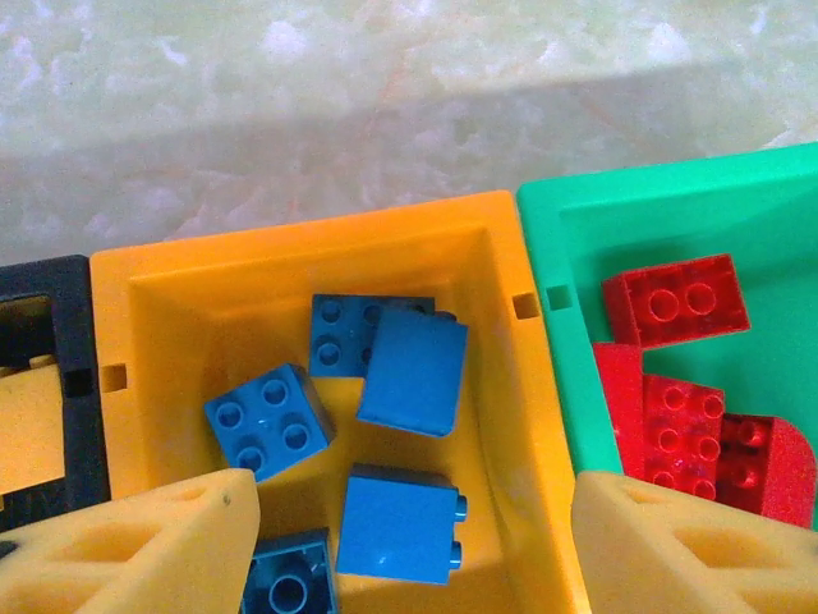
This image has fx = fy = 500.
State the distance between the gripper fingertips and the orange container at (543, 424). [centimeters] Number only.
5.5
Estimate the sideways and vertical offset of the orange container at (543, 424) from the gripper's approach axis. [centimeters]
right 3.5 and down 2.2
